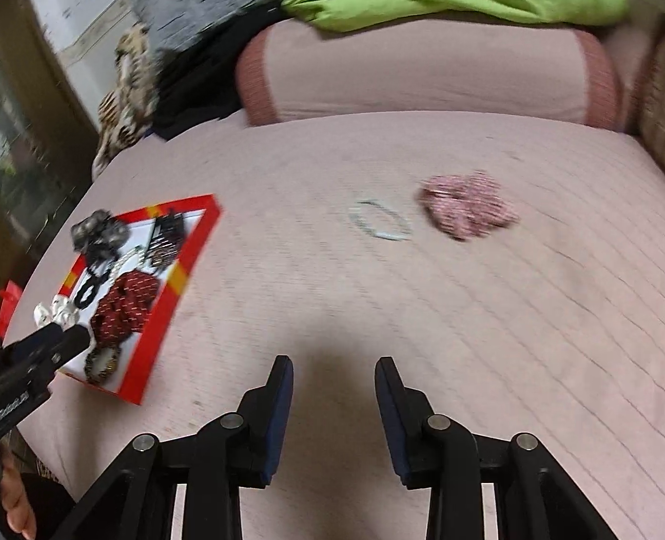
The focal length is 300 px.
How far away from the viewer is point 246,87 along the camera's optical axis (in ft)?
1.77

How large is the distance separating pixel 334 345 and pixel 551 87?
22.51 inches

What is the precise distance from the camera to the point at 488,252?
0.25m

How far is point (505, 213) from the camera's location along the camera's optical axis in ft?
0.78

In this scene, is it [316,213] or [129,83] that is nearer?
[316,213]

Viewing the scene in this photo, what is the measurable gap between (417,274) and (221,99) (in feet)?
2.13

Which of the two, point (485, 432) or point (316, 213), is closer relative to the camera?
point (485, 432)

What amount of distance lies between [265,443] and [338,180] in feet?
1.08

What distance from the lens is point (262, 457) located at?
67mm

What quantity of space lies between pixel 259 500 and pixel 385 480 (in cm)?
8.8

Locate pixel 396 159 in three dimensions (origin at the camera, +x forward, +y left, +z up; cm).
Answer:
(36.2, -8.1, 14.4)

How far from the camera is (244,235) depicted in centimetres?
33.3

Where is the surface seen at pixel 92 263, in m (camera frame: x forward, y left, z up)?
(0.356, 0.371, 0.016)

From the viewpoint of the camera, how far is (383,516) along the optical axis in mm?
138

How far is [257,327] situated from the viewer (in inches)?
9.92

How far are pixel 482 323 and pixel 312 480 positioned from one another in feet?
0.56

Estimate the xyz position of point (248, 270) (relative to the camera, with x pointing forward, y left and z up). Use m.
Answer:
(0.297, 0.085, 0.000)

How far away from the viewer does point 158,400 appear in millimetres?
219

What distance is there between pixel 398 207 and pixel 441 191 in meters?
0.05

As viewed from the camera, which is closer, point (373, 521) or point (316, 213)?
point (373, 521)

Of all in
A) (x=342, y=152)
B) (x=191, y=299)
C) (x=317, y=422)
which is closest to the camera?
(x=317, y=422)

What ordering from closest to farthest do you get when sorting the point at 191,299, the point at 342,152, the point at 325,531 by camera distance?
the point at 325,531 < the point at 191,299 < the point at 342,152

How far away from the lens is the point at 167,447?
0.07 m
